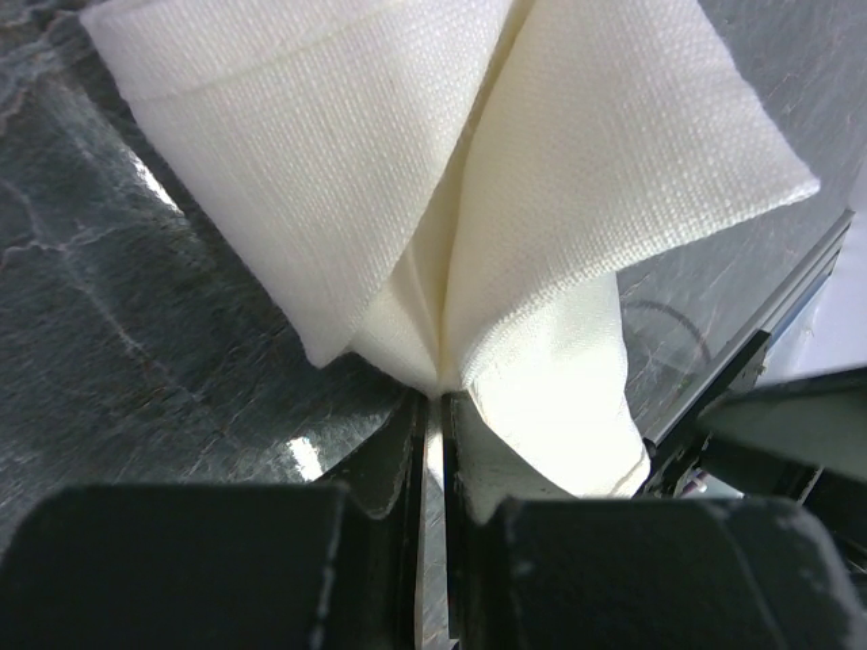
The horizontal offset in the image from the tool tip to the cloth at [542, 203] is 0.8 inches right.
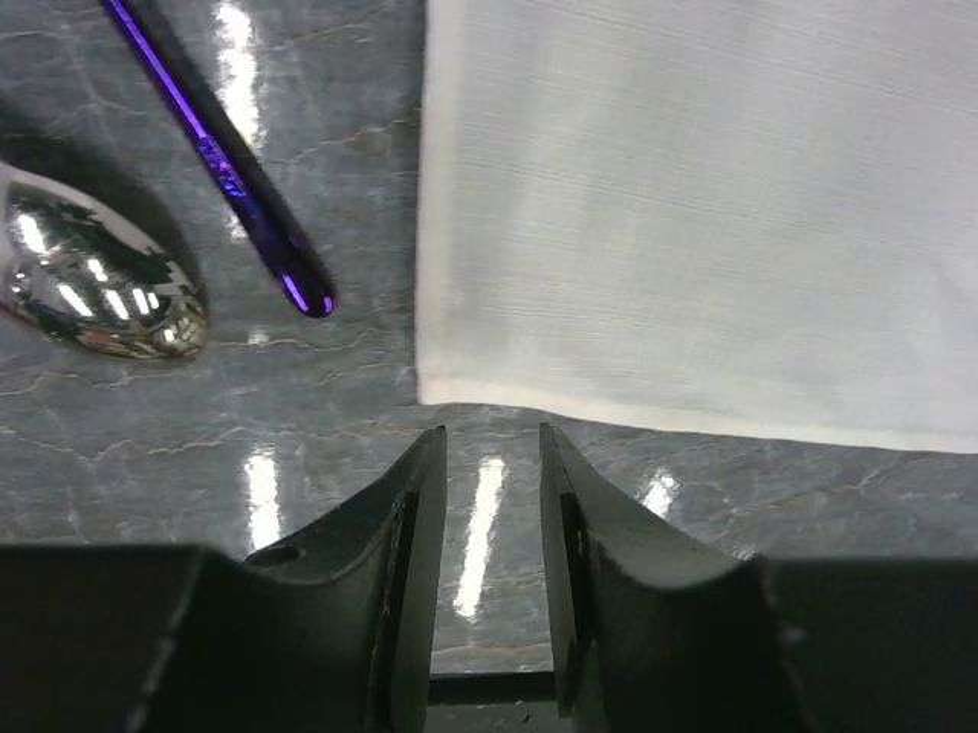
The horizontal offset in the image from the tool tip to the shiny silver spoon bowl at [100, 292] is 3.8 inches left.
